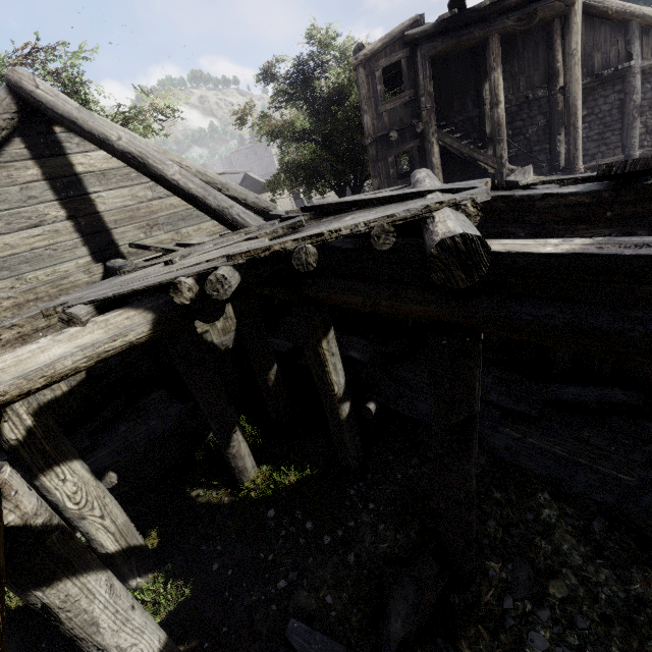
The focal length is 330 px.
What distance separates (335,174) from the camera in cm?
2006

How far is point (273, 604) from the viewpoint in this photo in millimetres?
5500

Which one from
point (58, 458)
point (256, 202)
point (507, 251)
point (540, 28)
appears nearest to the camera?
point (507, 251)

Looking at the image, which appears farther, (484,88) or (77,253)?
(484,88)

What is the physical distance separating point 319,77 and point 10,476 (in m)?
21.6

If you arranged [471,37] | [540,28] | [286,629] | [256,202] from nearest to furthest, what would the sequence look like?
[286,629], [256,202], [471,37], [540,28]

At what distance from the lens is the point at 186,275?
304 cm

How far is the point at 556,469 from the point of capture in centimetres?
407

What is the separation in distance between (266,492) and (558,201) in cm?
725

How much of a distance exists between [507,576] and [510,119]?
15.3 metres

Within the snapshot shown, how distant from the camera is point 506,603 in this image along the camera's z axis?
5328 mm

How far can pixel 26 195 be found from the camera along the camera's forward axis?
5.84 meters

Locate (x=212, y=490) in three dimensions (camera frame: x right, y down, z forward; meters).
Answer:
(-2.70, 3.91, 7.74)

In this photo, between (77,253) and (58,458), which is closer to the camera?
(58,458)

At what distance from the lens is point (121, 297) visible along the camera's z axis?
11.8 feet

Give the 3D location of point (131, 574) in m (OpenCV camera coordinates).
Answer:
(-3.38, 4.32, 5.67)

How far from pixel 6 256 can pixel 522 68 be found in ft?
55.7

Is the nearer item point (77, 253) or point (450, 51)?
point (77, 253)

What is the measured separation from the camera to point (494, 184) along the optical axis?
5.03 meters

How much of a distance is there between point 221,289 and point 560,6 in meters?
14.3

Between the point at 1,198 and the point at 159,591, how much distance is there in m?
7.36

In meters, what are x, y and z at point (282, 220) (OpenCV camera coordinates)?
(-0.66, -1.61, 4.97)

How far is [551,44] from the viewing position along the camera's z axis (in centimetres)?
1188
